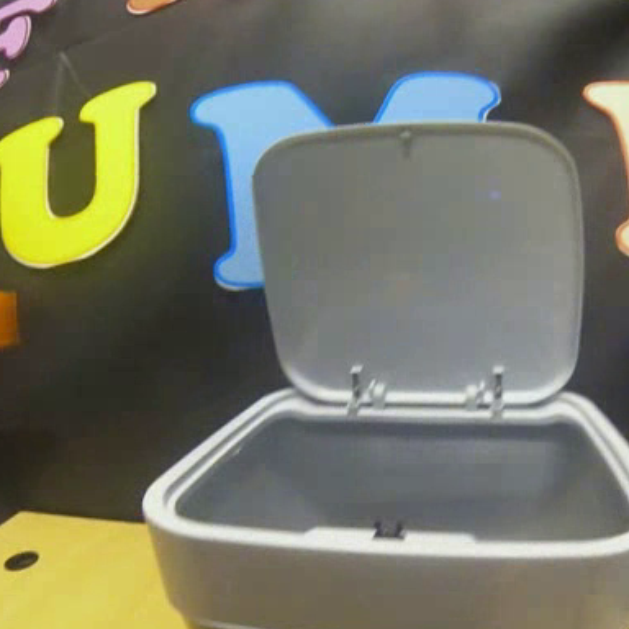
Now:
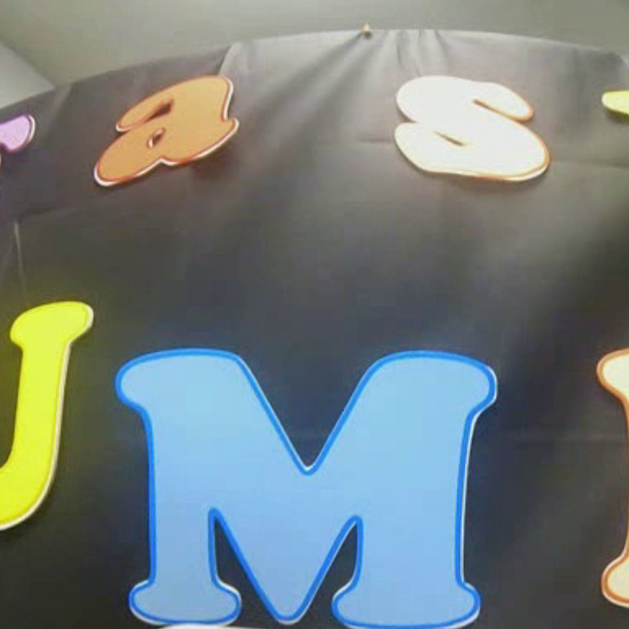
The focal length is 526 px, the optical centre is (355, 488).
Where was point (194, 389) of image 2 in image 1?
[257, 106]
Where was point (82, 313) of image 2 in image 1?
[145, 87]
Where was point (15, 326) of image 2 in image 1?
[83, 111]
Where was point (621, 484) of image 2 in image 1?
[618, 167]
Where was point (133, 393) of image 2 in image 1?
[206, 117]
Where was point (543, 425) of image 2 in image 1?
[544, 125]
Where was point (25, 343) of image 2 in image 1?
[95, 119]
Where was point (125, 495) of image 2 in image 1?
[204, 193]
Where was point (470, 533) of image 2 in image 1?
hidden
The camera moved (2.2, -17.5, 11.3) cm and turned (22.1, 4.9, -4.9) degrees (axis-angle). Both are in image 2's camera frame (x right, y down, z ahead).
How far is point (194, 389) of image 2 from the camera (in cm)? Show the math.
Match in image 1: (257, 106)
Lens distortion: too large to triangulate
Estimated depth ≈ 44.9 cm
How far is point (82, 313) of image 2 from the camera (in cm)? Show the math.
Match in image 1: (145, 87)
Lens distortion: too large to triangulate
Estimated depth ≈ 45.9 cm
